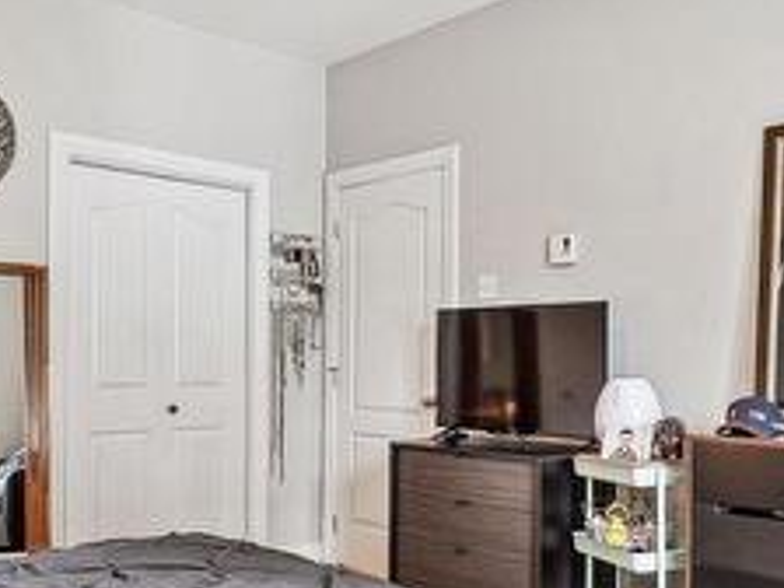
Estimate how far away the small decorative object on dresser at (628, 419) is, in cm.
317.8
